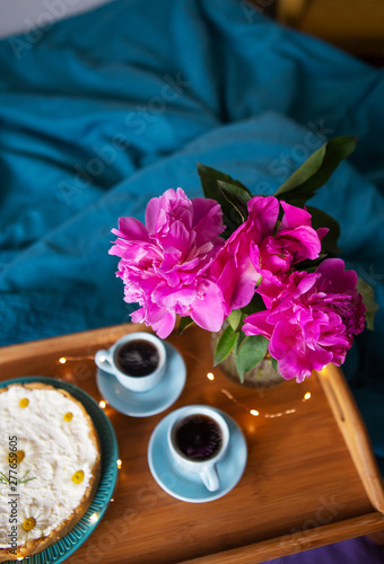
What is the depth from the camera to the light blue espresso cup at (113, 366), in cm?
68.6
